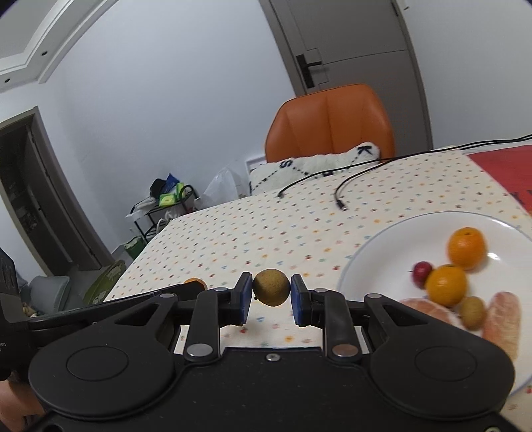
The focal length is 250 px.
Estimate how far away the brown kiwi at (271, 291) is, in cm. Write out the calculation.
Actual size ≈ 2.0 cm
Opposite edges: (271, 269), (271, 306)
Size in the image = 306 − 269 = 37 px
Distance = focal length × actual size / size in the image = 250 × 2.0 / 37 = 13.5 cm
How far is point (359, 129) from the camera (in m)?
0.737
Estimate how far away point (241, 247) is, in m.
0.382
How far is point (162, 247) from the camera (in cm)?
49.0
